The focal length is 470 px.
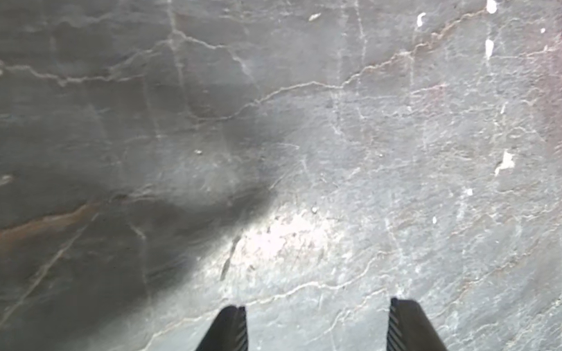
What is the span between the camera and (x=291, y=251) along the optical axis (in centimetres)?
12.6

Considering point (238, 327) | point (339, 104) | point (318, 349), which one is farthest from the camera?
point (318, 349)

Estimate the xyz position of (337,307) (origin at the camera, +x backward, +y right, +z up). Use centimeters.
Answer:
(-13.9, 1.6, -3.3)

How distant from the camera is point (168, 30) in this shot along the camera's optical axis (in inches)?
3.73

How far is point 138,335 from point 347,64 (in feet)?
0.25

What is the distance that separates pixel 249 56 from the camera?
4.10 inches

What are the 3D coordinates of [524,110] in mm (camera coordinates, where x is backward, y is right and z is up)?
(-152, 83, 21)

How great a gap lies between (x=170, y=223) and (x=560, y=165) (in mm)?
143

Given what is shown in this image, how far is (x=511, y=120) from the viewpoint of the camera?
0.15 m

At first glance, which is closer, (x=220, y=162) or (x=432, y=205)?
(x=220, y=162)

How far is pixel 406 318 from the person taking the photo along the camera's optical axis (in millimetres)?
92

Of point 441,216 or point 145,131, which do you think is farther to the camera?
point 441,216

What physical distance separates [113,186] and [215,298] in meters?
0.04

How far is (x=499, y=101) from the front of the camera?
0.14 metres

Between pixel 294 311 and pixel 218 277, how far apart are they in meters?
0.03

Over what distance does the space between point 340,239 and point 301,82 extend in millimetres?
44

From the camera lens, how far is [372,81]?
4.76 inches

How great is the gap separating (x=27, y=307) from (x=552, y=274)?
17.8 centimetres

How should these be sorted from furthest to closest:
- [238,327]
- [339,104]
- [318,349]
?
[318,349] > [339,104] > [238,327]

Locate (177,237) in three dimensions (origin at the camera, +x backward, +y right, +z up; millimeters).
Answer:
(-111, -23, -12)

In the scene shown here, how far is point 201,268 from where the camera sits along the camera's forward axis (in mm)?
116

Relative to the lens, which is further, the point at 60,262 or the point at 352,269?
the point at 352,269

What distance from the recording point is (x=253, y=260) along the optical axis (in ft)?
0.40
